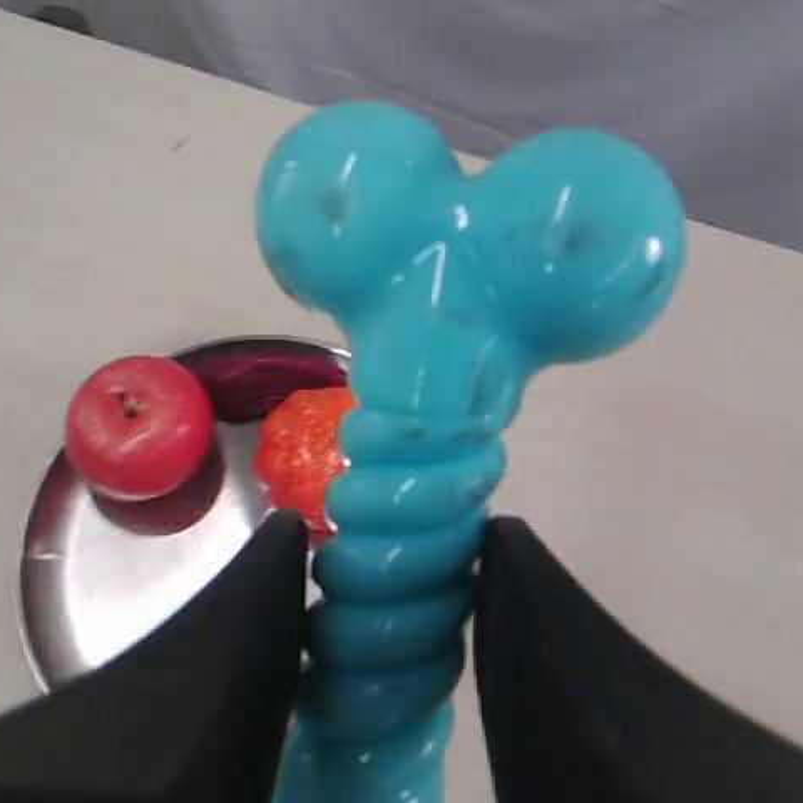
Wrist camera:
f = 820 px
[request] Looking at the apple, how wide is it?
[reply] 7.9cm
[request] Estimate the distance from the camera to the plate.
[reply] 47.8cm
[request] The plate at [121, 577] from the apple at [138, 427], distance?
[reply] 9.6cm
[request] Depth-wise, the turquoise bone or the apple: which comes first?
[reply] the turquoise bone
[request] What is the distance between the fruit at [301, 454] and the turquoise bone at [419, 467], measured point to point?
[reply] 35.2cm
